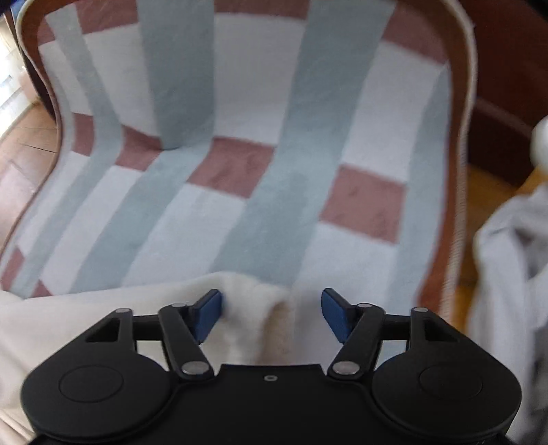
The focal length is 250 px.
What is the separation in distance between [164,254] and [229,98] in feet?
0.506

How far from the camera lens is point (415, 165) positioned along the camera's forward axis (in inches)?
7.78

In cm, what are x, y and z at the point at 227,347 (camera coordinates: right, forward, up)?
(-2.5, 13.9, -6.2)

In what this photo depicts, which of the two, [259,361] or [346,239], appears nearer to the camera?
[259,361]

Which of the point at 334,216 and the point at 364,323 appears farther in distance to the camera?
the point at 334,216

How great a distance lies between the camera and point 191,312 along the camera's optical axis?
102 millimetres

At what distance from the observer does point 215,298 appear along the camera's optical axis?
0.129 metres

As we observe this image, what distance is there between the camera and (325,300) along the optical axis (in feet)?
0.418

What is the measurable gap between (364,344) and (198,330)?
70 mm

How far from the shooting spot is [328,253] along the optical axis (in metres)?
0.177

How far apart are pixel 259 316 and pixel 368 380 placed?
88 mm

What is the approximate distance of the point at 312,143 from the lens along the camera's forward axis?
0.217 metres

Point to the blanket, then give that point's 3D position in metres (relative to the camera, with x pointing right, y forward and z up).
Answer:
(240, 154), at (-0.027, 0.223, 0.077)

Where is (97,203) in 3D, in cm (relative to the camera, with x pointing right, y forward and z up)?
(-17.3, 21.3, 3.7)

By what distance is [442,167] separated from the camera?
197mm

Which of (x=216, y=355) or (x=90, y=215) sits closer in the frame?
(x=216, y=355)

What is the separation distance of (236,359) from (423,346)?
0.105 m

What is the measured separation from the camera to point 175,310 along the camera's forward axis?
9.2 cm
